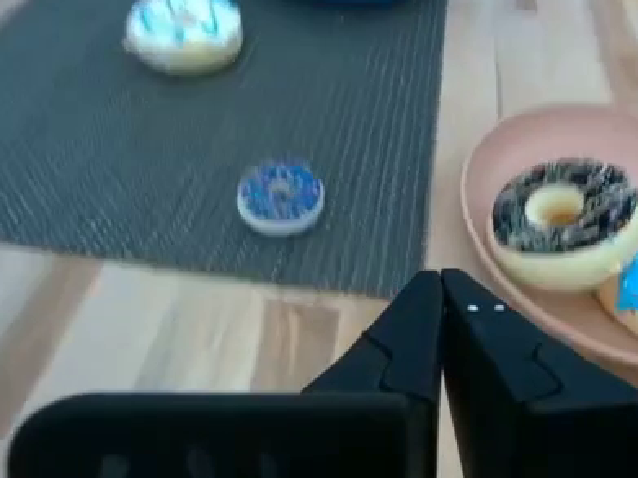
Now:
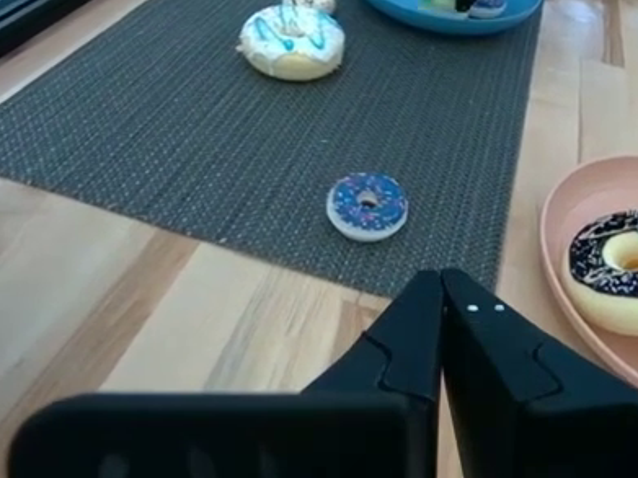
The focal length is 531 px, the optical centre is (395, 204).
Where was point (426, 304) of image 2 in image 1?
on the gripper
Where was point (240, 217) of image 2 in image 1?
[146, 228]
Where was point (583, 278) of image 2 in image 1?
[507, 239]
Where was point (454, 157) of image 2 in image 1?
[370, 130]
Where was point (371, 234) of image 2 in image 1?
[286, 224]
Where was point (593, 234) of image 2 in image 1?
[513, 192]
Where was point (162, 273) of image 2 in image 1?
[64, 303]
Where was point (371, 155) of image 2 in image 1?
[281, 142]
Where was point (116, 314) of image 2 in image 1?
[16, 356]
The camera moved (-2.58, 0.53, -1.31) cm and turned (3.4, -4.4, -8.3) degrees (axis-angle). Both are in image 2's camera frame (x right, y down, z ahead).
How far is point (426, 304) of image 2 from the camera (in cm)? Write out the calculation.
In image 1: it moves with the camera, so can't triangulate
Depth by eye ≈ 8.7 cm
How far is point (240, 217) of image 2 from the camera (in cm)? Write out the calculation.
In image 1: (146, 228)
Lens distortion: small
With the camera's turn undone = (146, 228) rotated by (-3.4, 4.4, 8.3) degrees = (190, 226)
Shift in x = 190 - 240 = -50 px
Pixels from centre = 190 - 395 = -205 px
Depth = (focal length × move right - pixels from centre × move ahead) / shift = (531 × (-2.58) - (-205) × (-1.31)) / (-50) = (-1369.98 - 268.55) / (-50) = -1638.53 / (-50) = 32.8 cm
